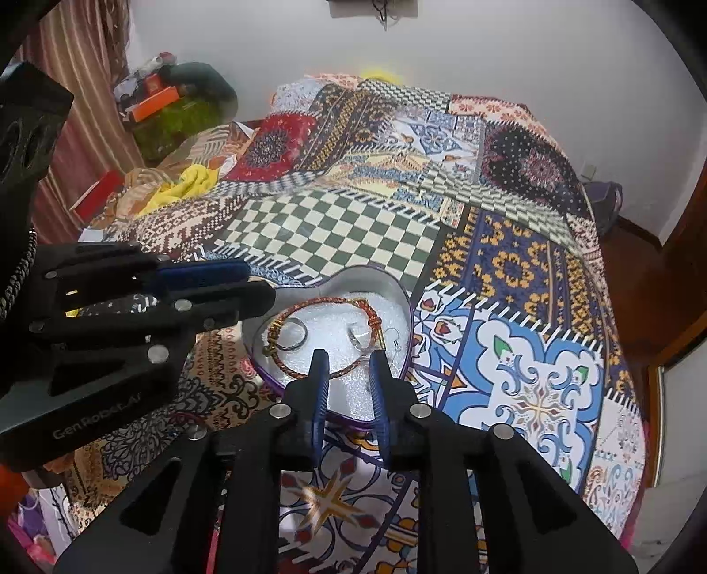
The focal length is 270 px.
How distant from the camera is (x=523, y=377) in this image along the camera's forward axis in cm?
15.1

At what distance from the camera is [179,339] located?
0.082 metres

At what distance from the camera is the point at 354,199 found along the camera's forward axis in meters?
0.258

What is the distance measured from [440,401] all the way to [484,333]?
0.062m

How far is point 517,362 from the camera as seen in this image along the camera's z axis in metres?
0.159

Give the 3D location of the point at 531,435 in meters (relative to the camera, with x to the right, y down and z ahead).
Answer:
(0.116, 0.089, 0.122)

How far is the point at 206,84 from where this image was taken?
1.085m

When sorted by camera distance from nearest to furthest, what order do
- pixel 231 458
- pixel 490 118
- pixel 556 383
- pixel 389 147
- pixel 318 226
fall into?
pixel 231 458 < pixel 556 383 < pixel 318 226 < pixel 389 147 < pixel 490 118

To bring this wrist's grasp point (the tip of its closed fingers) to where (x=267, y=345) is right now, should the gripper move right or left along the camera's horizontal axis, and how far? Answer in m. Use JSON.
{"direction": "left", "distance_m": 0.044}

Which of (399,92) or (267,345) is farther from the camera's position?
(399,92)

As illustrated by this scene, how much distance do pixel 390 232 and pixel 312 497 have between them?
21.0 centimetres

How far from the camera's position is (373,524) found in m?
0.099

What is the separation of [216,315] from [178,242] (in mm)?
223

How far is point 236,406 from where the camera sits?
0.485ft

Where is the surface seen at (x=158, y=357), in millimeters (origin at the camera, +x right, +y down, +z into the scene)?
(-56, 20, 67)

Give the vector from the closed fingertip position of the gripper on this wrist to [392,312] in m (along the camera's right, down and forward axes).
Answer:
(0.028, -0.024, 0.033)

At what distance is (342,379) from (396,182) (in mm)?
227

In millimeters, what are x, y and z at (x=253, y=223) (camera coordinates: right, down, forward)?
(-93, -69, 262)

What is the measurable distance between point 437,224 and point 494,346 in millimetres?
124

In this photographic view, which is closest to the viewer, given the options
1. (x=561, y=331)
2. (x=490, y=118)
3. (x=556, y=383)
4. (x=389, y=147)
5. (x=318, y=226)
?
(x=556, y=383)

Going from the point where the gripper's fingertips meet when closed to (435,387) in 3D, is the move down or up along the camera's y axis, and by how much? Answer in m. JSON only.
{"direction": "down", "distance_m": 0.023}

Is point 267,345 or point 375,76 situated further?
point 375,76

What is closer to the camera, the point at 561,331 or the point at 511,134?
the point at 561,331

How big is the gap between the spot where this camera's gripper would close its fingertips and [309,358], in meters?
0.028

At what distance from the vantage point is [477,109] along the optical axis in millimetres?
509

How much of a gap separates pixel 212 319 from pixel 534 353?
8.02 inches

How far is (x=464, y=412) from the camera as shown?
0.144m
